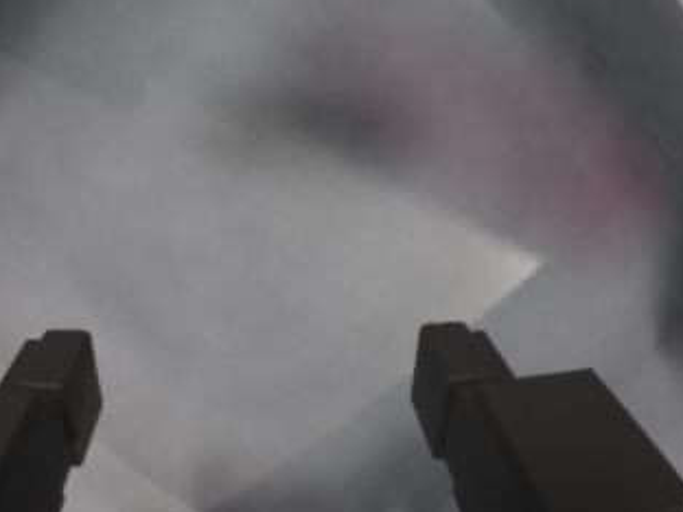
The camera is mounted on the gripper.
Please report the distance between the lens and the bin at pixel 281,112. Measure in cm. Roughly is fine. Answer in a sentence.
=> Seen from the camera, the bin at pixel 281,112 lies at a depth of 18 cm.
Of the spot at pixel 217,473 and the spot at pixel 469,132, which sits deeper in the scene? Answer in a sentence.
=> Of the spot at pixel 217,473 and the spot at pixel 469,132, the more remote from the camera is the spot at pixel 217,473.
Estimate the true distance between the spot at pixel 79,110 and the bin at pixel 281,112. Measure in cm. Roughly is fine. Answer in a sentence.
=> distance from the spot at pixel 79,110 to the bin at pixel 281,112 is roughly 7 cm
Using depth, how far is the spot at pixel 355,386 from the spot at pixel 469,132, in cm? Roughly is fine. Answer in a sentence.
=> The distance of the spot at pixel 355,386 from the spot at pixel 469,132 is about 10 cm.
distance camera the spot at pixel 515,248
Measure in cm. Roughly is fine. Answer in a sentence.
=> From where the picture was taken, the spot at pixel 515,248 is about 20 cm away.
How far into the scene is the spot at pixel 320,296, counting from the camera, in cm? Roughly is fine. Answer in a sentence.
=> The spot at pixel 320,296 sits 20 cm from the camera.
